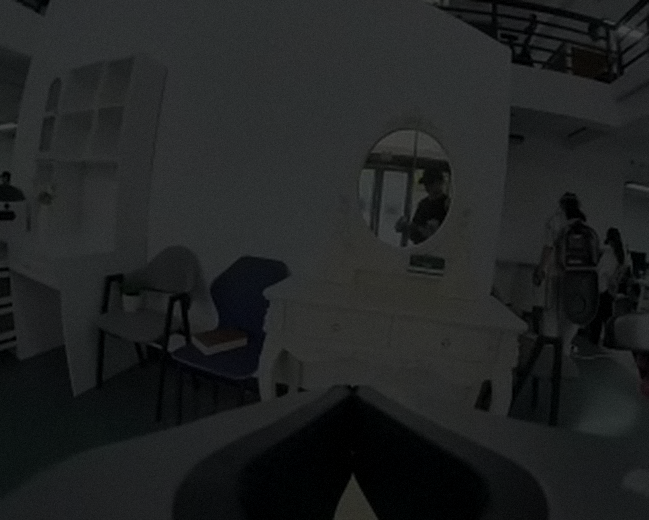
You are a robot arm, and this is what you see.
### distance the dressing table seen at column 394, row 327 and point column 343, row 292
Just about 27 centimetres.

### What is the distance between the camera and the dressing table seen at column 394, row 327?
106 centimetres or so.

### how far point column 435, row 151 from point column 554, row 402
About 135 centimetres, straight-line.

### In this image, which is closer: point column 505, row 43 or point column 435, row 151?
Point column 435, row 151 is closer to the camera.

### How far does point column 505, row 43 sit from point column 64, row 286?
It comes to 425 centimetres.

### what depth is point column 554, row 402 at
It's 119 centimetres away.

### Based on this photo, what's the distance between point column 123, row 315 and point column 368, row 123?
Roughly 158 centimetres.

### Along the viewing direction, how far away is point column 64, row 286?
The depth is 125 centimetres.

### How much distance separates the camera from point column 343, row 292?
Roughly 124 centimetres.

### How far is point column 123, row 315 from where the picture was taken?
That's 147 centimetres.

